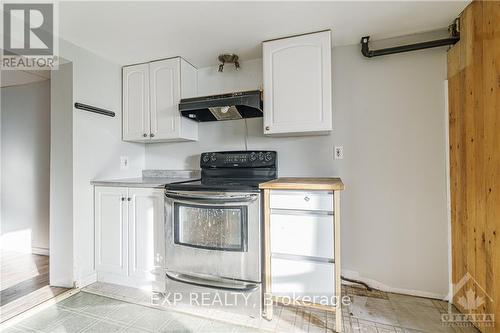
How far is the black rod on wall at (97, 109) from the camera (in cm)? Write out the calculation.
Edges: (74, 104), (115, 114)
Physical size ≈ 38.4 cm
Size in the image = √((115 − 74)² + (114 − 104)²) = 42 px
Focal length ≈ 250 px
Distance from the camera = focal length × physical size ÷ size in the image = 250 × 38.4 ÷ 42 = 228.6 cm
